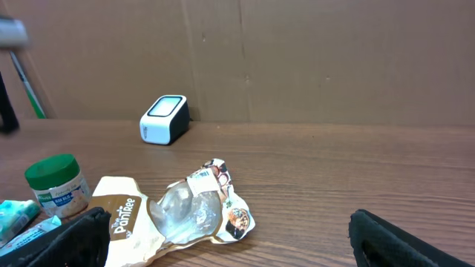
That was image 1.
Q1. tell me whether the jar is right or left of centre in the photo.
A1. Left.

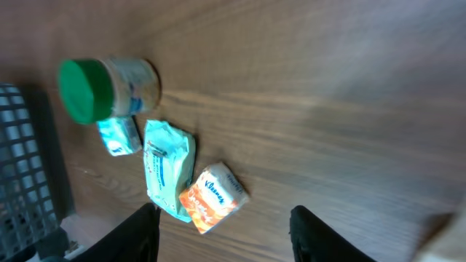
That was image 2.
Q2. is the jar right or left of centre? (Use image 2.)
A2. Left.

